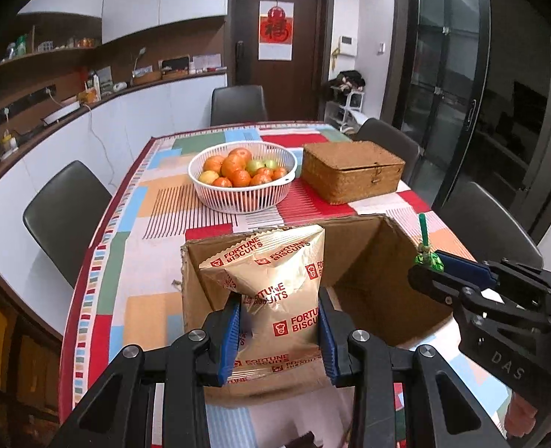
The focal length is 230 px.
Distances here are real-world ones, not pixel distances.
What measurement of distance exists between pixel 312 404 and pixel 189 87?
191.7cm

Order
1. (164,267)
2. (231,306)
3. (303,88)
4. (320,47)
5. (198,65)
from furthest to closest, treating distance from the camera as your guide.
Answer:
(303,88) → (320,47) → (198,65) → (164,267) → (231,306)

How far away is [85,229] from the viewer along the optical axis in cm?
57.5

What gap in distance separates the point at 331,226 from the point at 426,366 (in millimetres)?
191

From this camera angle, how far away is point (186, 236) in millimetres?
427

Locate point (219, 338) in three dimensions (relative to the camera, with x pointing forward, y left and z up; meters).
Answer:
(0.078, 0.022, -0.043)

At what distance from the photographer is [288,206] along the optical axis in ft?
1.672

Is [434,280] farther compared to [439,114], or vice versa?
[439,114]

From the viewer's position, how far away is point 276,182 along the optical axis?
1.452 ft

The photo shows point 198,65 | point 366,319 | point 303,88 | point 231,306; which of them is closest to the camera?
point 231,306

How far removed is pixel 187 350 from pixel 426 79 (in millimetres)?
1914

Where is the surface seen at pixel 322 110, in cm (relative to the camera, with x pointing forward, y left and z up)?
(212.0, -47.8, 117.4)

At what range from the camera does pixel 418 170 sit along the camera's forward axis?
151.1 centimetres

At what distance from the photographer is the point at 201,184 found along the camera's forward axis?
1.435ft

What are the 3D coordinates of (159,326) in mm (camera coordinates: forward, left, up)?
(282, 172, -150)

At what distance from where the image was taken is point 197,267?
0.225 m

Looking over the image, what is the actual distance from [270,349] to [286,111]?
2.478 meters

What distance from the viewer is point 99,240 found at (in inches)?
15.76

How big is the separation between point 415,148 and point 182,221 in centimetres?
73.2

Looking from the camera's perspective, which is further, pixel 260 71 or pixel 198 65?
pixel 260 71

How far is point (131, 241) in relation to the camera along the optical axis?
411 millimetres

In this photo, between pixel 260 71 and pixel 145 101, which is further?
pixel 260 71

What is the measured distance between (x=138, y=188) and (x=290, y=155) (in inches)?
17.13
